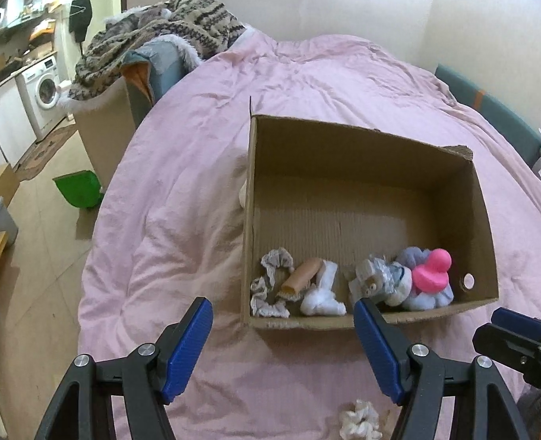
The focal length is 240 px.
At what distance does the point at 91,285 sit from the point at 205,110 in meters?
0.400

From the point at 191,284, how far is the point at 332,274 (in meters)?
0.159

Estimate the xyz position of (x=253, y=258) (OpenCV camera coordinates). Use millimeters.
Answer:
(-20, 43, 271)

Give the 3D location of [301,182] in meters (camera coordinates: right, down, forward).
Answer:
(0.040, -0.049, 0.312)

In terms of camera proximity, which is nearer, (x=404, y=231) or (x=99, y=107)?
(x=404, y=231)

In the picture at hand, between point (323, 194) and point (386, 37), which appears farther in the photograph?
point (386, 37)

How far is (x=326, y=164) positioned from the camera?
28.4 cm

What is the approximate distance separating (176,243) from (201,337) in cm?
21.7

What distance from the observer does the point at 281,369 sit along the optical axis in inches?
8.01

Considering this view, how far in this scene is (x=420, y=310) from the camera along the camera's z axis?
20.7 centimetres

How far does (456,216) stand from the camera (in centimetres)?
26.4

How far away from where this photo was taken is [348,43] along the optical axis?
113.1 centimetres

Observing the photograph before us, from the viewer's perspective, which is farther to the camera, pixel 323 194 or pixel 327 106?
pixel 327 106

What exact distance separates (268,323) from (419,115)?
960 millimetres

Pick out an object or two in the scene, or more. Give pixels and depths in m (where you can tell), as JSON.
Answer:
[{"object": "open cardboard box", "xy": [480, 204], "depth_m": 0.219}, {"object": "pink bedspread", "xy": [167, 204], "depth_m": 0.323}, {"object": "washing machine", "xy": [45, 85]}, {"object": "green bin", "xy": [78, 190], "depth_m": 0.843}, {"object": "white scrunchie", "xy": [355, 433], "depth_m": 0.137}, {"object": "grey lace scrunchie", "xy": [268, 283]}]

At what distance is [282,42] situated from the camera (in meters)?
1.211

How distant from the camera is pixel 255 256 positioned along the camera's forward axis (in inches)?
10.73

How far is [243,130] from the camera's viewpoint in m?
0.469
